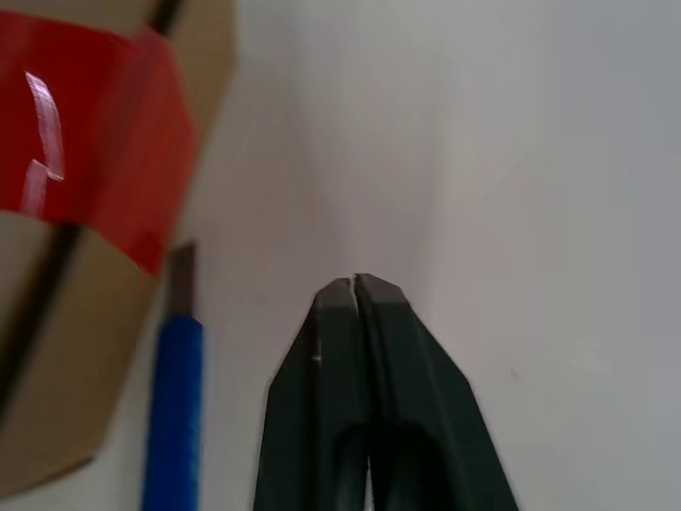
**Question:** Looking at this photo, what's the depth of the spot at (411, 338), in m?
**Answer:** ~0.068m

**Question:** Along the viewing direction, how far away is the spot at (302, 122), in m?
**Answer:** ~0.166m

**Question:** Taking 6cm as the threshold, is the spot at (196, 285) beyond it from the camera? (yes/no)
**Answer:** Yes

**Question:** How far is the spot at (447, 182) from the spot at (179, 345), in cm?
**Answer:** ~11.2cm

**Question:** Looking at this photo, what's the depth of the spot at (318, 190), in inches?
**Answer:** ~6.2in

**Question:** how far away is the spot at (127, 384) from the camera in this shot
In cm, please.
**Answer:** ~12.8cm

